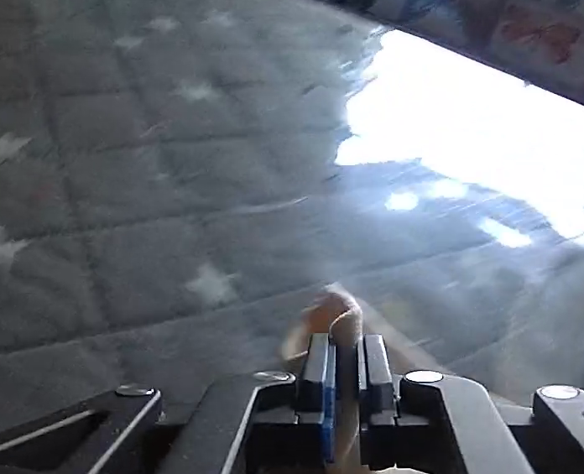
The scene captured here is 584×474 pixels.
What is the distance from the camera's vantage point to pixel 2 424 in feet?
0.595

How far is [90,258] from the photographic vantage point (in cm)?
24.6

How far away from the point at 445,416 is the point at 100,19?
0.400 meters

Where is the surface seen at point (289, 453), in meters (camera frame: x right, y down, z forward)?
(-0.001, 0.038, 0.104)

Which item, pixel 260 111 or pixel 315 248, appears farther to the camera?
pixel 260 111

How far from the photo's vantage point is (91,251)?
0.817ft

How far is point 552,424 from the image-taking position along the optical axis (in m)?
0.091

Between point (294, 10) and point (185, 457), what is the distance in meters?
0.487

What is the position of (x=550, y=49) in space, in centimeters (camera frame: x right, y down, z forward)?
(70.4, -51.0, 155.5)

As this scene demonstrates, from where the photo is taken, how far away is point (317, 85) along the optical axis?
1.349 ft

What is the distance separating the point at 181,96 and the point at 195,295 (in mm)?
157

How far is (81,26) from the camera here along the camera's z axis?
40.0 cm

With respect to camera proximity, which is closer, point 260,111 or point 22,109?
point 22,109

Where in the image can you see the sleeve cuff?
(334,322)

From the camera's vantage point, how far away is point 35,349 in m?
0.207

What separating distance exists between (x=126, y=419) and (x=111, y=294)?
15.3cm

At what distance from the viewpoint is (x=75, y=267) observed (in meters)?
0.240

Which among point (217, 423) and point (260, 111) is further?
point (260, 111)
